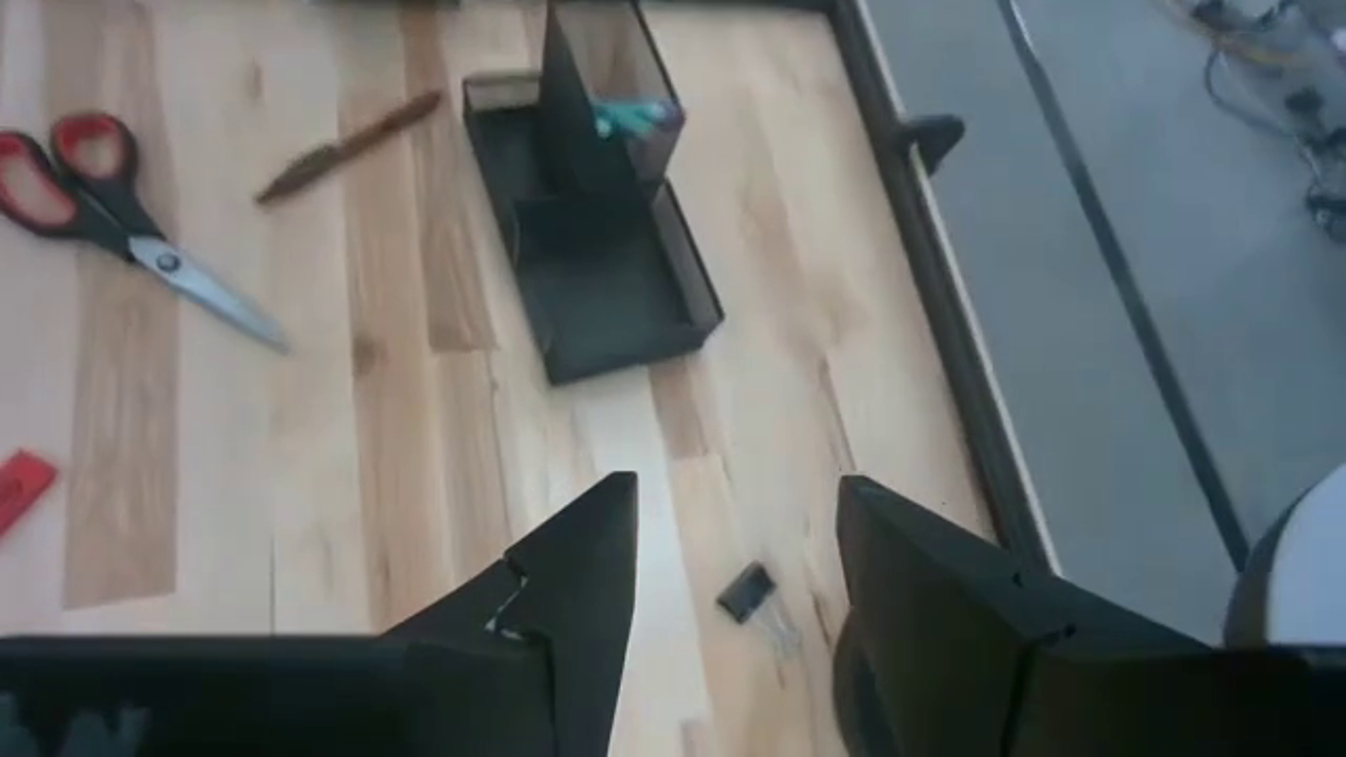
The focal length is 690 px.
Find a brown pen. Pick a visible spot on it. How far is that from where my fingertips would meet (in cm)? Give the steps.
Where the fingertips would meet: pixel (741, 497), depth ≈ 10.9 cm
Brown pen: pixel (348, 146), depth ≈ 43.5 cm
Ahead = object depth - fingertip depth = 43.5 - 10.9 = 32.6 cm
Right of the fingertips ≈ -22.0 cm
Down from the fingertips ≈ -16.9 cm
Straight-line distance = √(ahead² + right² + down²) = √(32.6² + (-22.0)² + (-16.9)²) = 42.8 cm
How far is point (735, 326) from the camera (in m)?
0.47
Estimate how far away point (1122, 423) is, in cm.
169.0
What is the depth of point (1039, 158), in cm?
192.8
